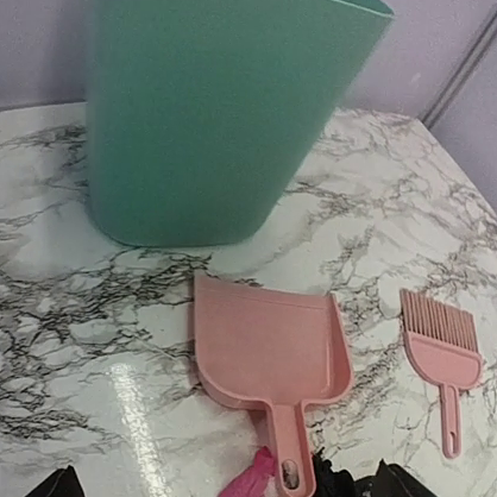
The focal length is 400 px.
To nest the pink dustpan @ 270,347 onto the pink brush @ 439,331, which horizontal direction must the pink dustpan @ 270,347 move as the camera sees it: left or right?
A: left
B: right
B
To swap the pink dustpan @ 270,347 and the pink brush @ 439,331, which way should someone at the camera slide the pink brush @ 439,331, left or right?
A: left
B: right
A
